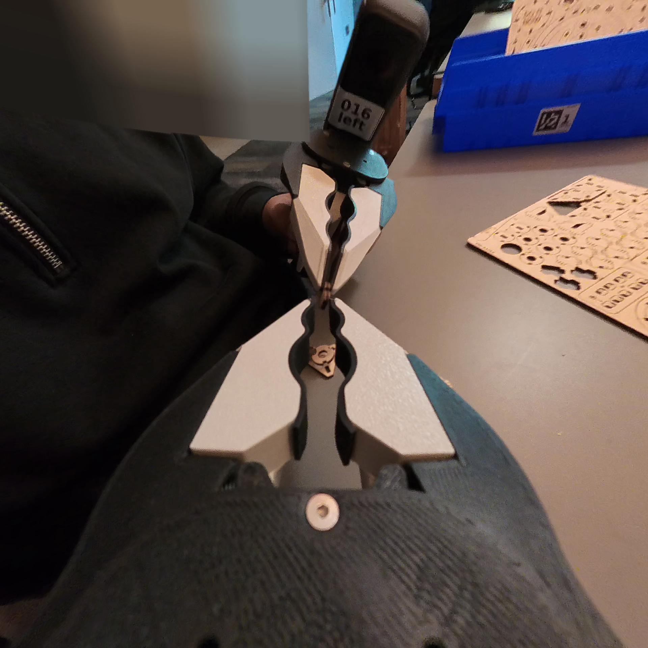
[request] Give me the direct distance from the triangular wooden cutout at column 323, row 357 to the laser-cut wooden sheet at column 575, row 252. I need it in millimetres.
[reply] Roughly 238 mm
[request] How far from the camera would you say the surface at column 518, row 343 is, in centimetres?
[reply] Roughly 19.6 cm
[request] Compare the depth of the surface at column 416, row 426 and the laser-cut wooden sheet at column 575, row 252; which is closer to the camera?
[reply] The surface at column 416, row 426
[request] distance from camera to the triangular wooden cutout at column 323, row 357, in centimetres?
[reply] Roughly 21.6 cm
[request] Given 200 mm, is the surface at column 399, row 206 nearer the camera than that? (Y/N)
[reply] N
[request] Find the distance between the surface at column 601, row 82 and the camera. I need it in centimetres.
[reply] Roughly 31.4 cm
